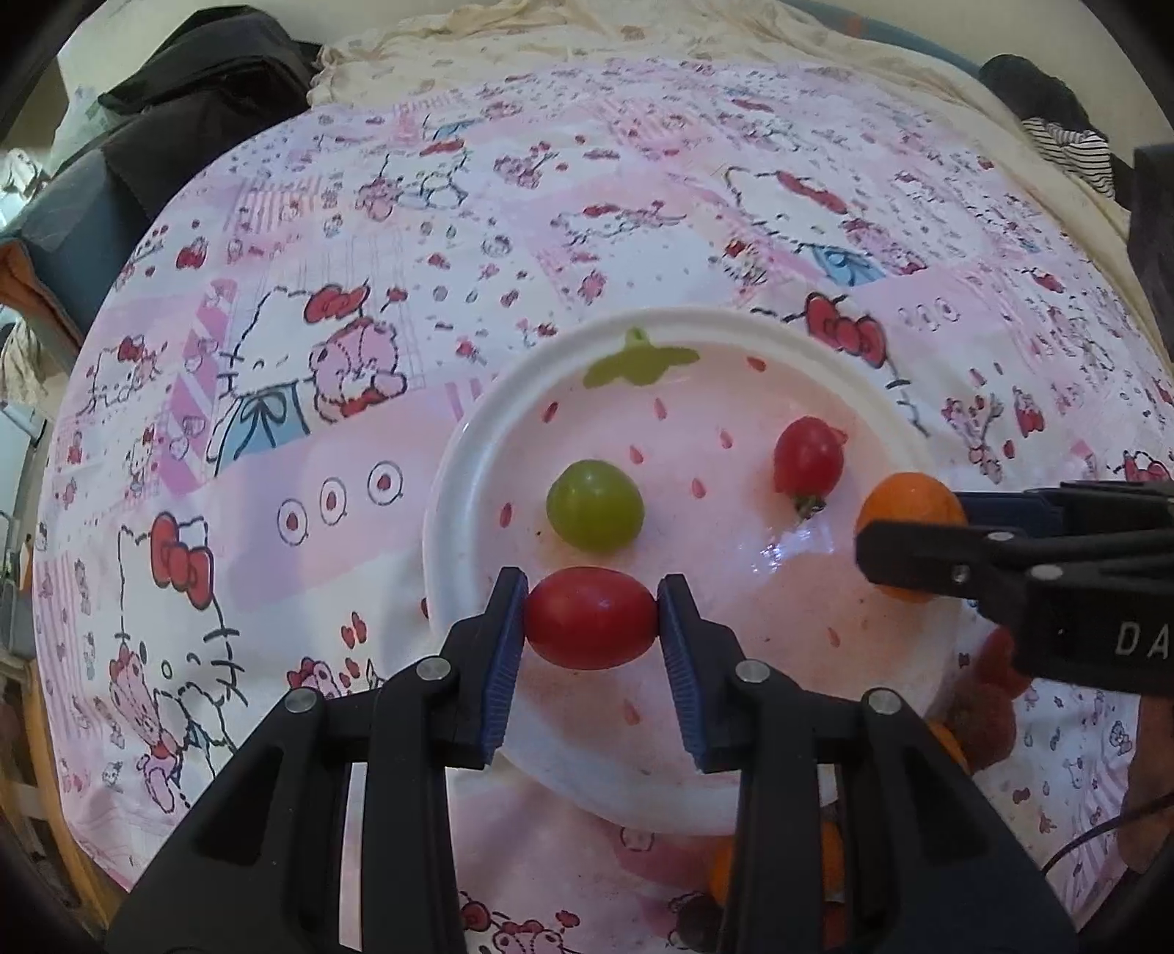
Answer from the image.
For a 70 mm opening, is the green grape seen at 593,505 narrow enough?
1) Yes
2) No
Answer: 1) Yes
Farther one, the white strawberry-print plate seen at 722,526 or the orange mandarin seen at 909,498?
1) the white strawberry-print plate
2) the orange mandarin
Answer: 1) the white strawberry-print plate
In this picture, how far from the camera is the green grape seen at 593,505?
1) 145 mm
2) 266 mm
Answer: 1) 145 mm
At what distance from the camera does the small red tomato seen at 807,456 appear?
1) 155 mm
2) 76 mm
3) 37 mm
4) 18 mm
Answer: 1) 155 mm
